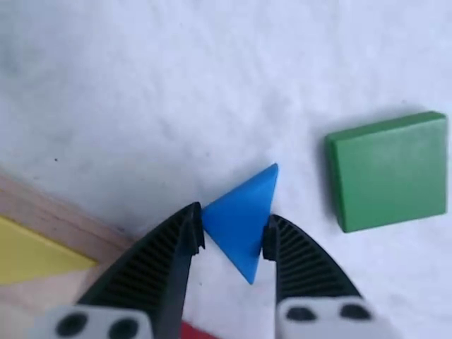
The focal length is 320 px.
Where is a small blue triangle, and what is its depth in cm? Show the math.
Pixel: (234, 219)
Edges: (203, 209), (265, 224)
Apparent size = √((265 − 203)² + (224 − 209)²) = 64 px
Actual size ≈ 2.3 cm
Depth = focal length × actual size / apparent size = 320 × 2.3 / 64 = 11.5 cm
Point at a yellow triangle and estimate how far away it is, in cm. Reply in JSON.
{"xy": [30, 256], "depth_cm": 11.5}
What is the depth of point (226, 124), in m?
0.106
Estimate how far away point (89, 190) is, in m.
0.117
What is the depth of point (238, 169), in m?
0.112
